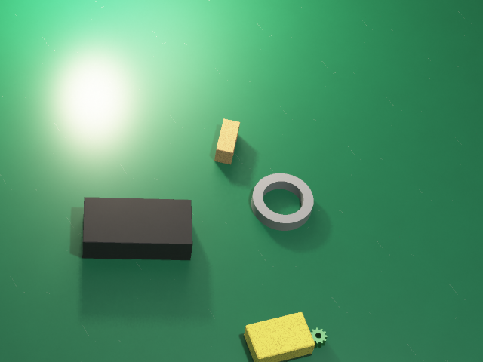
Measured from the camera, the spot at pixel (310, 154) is 7.9 ft away.
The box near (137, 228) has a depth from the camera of 7.2 ft.
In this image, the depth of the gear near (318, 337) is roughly 7.1 ft.
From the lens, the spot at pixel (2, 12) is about 8.3 ft away.
